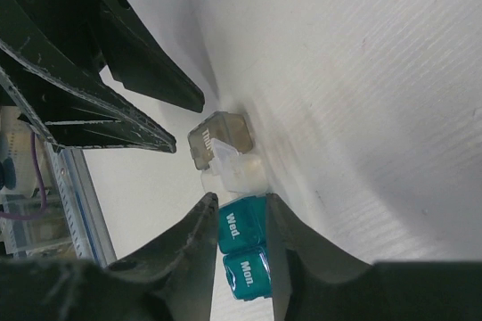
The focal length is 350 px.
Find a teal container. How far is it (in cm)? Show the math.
Location: (247, 267)
Endpoints: (243, 251), (253, 298)
Apparent size = sqrt((253 - 243)^2 + (298 - 251)^2) = 48 px
True size: about 2.8 cm
Depth = focal length * true size / apparent size = 350 * 2.8 / 48 = 20.4 cm
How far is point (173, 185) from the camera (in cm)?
29.8
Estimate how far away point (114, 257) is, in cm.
39.7
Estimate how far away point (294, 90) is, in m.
0.204
